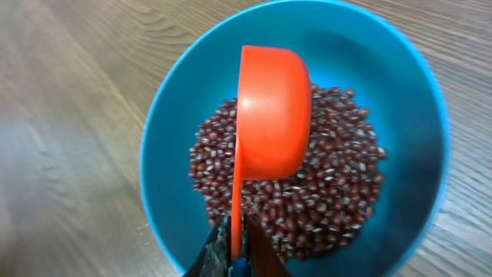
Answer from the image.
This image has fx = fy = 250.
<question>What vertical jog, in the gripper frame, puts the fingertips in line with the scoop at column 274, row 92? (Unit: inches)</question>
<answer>up by 1.9 inches</answer>
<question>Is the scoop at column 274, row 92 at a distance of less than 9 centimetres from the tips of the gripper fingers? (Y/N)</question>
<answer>Y</answer>
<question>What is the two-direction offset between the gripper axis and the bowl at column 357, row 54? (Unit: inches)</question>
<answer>right by 2.7 inches, up by 2.1 inches</answer>
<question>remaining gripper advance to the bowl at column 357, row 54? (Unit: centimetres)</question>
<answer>approximately 8.4 centimetres</answer>
